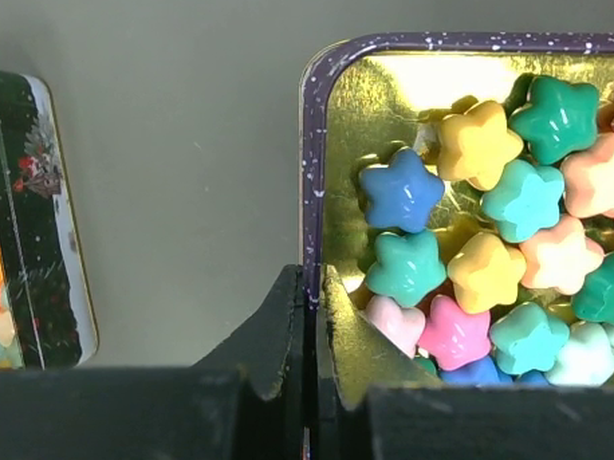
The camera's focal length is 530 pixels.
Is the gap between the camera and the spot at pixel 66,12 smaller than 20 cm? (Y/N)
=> N
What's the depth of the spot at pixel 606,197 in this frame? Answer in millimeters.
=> 148 mm
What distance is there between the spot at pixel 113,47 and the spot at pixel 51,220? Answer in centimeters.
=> 10.1 cm
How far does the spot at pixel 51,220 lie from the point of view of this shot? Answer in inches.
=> 11.2 in
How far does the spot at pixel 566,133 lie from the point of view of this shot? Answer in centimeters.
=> 14.2 cm
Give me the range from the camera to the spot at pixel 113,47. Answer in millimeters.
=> 285 mm
